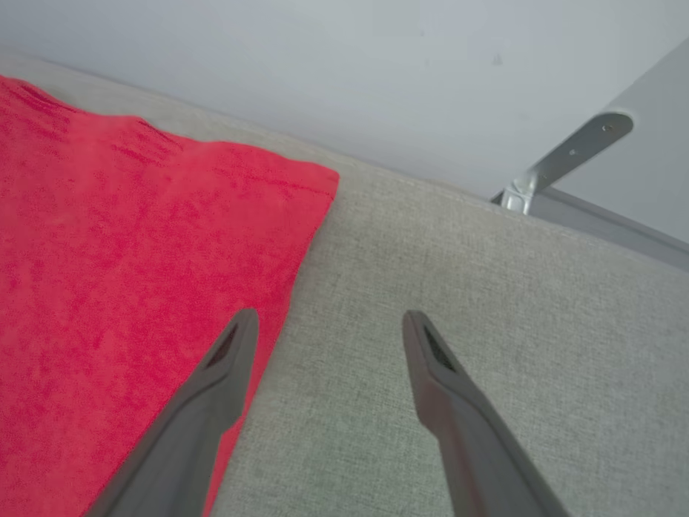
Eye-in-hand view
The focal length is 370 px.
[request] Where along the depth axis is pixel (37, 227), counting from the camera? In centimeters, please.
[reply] Somewhere near 19.2 cm.
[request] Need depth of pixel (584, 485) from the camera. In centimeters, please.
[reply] 22.2 cm from the camera.
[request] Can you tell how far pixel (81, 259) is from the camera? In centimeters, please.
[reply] 19.2 cm or so.
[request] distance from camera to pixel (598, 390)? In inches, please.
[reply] Looks like 9.6 in.
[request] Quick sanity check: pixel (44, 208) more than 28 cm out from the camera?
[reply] no
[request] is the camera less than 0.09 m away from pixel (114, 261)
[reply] no
